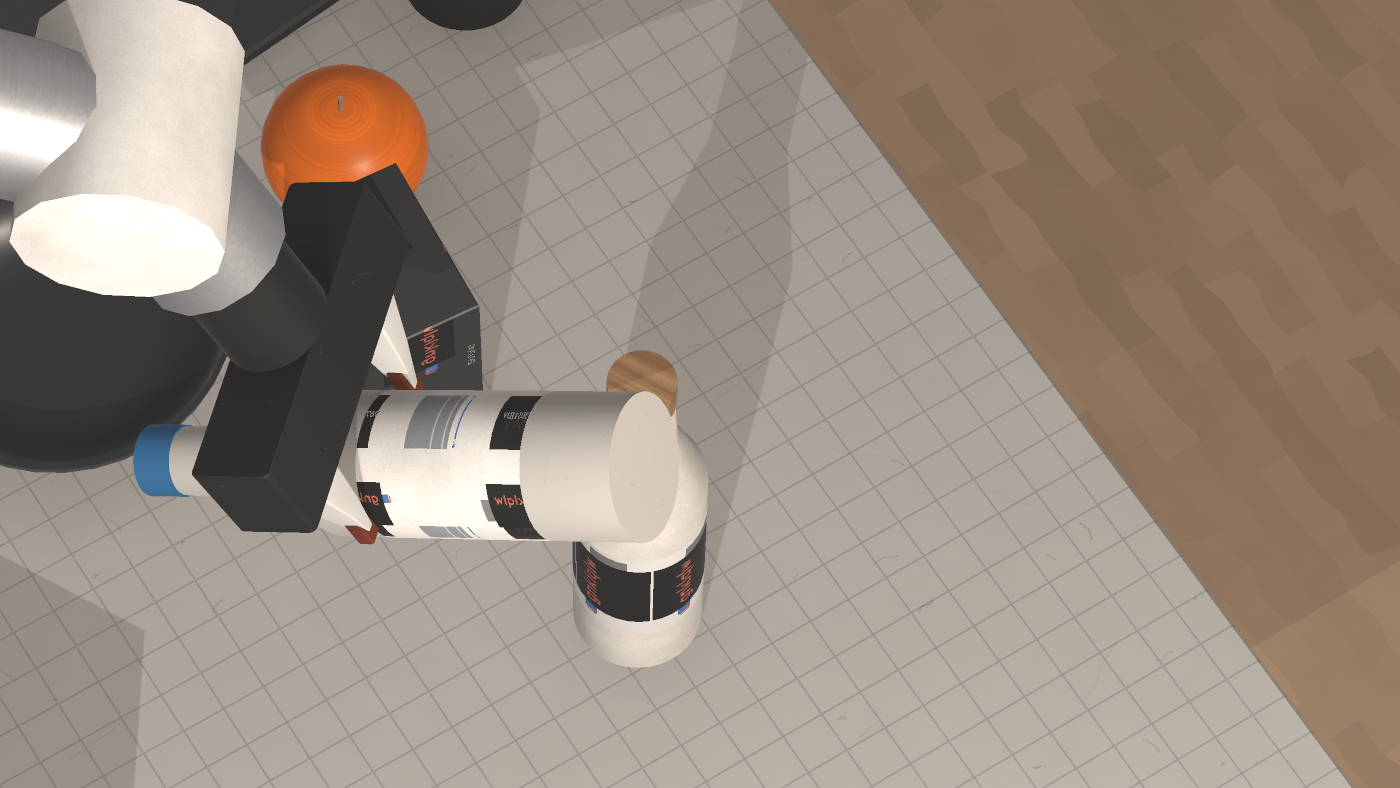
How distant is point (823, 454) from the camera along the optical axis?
7.811ft

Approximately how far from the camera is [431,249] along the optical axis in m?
2.285

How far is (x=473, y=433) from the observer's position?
200.2 cm

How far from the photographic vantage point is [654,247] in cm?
242.9

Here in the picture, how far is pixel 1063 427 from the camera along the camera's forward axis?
7.840ft

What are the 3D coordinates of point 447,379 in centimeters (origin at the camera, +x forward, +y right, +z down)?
(231.9, -11.6, -0.7)

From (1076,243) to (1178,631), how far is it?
0.838m

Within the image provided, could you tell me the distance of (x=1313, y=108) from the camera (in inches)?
126.10

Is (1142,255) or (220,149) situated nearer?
(220,149)

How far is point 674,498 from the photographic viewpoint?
2.021 metres

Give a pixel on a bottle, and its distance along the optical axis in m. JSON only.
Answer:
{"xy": [483, 464], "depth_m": 1.997}

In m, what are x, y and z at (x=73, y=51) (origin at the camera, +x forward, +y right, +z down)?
(1.852, -0.230, -0.126)

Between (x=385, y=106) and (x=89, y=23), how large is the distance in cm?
52.9

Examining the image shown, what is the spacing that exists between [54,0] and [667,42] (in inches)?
11.85

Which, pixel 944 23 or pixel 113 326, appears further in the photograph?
pixel 944 23

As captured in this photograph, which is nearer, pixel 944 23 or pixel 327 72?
pixel 327 72

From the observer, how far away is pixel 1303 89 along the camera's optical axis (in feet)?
10.528

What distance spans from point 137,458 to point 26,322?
1.079ft
